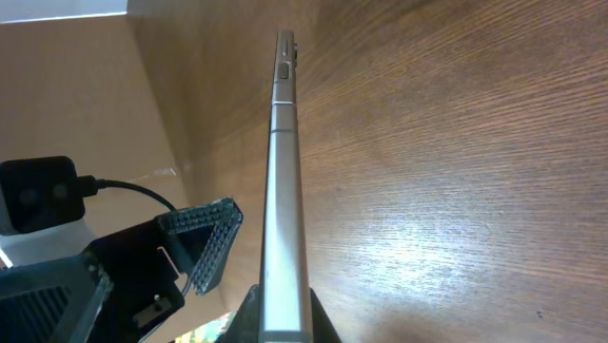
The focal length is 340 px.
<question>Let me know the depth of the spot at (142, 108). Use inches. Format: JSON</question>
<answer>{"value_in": 33.8}</answer>
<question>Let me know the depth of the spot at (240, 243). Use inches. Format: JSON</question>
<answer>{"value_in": 25.0}</answer>
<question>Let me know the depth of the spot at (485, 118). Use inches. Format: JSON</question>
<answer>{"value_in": 8.2}</answer>
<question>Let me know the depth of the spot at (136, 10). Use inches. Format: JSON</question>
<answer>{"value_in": 30.3}</answer>
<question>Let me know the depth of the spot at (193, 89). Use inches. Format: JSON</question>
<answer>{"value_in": 24.0}</answer>
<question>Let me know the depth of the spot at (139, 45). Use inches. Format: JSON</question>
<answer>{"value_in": 32.9}</answer>
